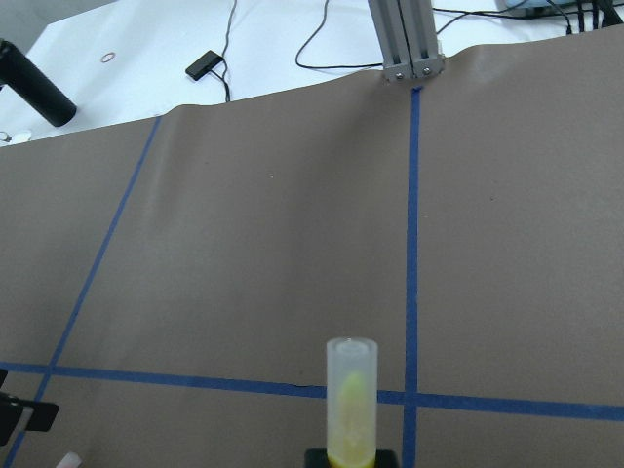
Say the depth of the spot at pixel (x=142, y=420). Measure in millimetres. Roughly is fine. Return JSON.

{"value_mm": 432}

Tell me how far into the scene the point seen at (x=350, y=406) sits, measured from the camera. Measure in millimetres. Roughly is fine. Return JSON.

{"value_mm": 138}

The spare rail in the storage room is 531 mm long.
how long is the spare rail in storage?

The spare rail is 531 mm long.

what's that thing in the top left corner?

It's a black cylinder-shaped object.

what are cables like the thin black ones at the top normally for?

They normally carry power or data between devices.

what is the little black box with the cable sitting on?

It's sitting on the white surface behind the brown sheet.

Which of the two, the spot at pixel (x=259, y=291) or the spot at pixel (x=2, y=351), is further from the camera? Return JSON.

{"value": "spot at pixel (x=2, y=351)"}

Which has more distance from the camera: the spot at pixel (x=95, y=234) or the spot at pixel (x=124, y=404)? Return JSON.

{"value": "spot at pixel (x=95, y=234)"}

